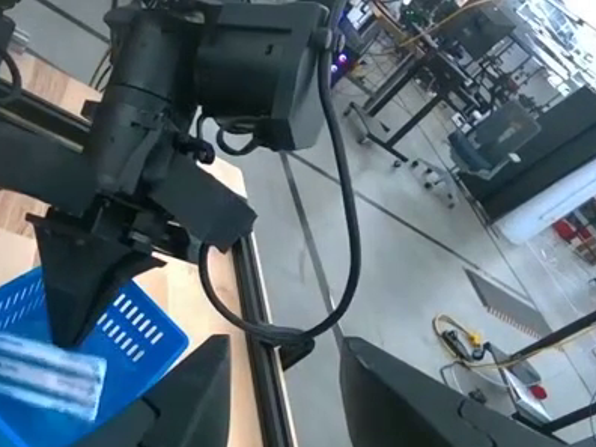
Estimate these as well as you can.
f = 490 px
from the fingertips, is the blue basket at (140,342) under 120 mm away
nope
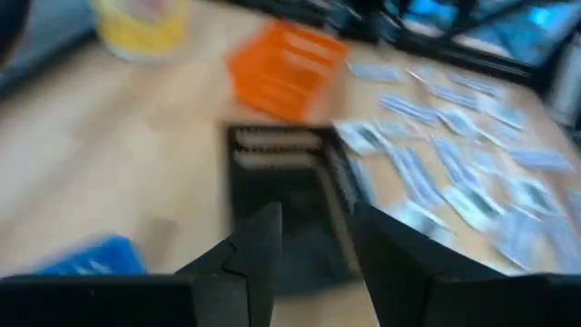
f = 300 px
from the fingertips, is the black basket at (289,168) under 400 mm away
yep
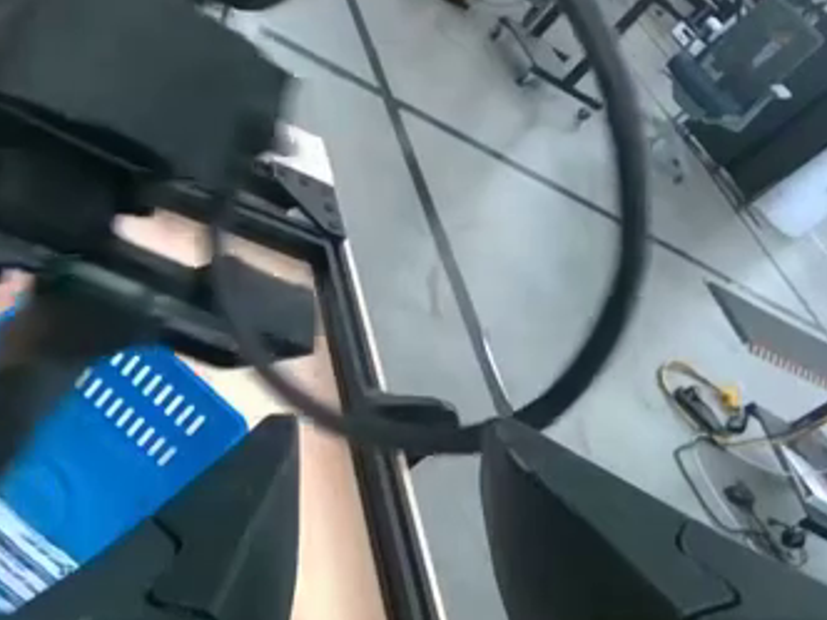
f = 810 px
from the fingertips, is the blue basket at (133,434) under 150 mm away
nope
